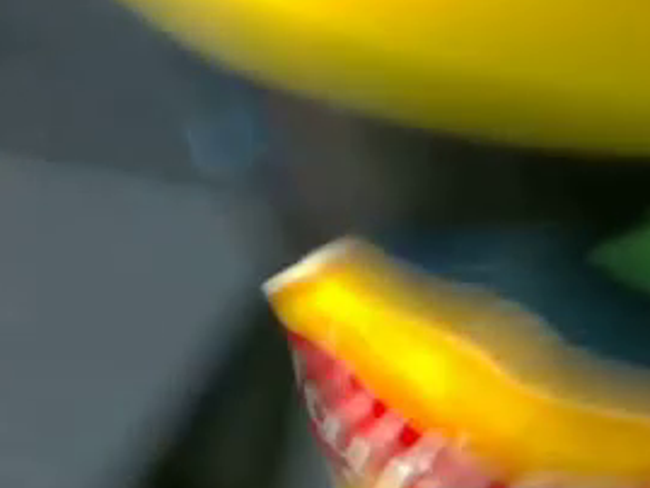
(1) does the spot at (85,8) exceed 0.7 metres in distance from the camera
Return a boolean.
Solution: false
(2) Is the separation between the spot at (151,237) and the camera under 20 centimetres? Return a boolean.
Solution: false
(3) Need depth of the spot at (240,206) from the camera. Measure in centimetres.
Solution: 30.6 centimetres
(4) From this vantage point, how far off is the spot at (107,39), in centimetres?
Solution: 38.3 centimetres
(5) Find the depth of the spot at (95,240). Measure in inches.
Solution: 11.9 inches
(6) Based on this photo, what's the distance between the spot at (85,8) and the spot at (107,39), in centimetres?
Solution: 2.8 centimetres
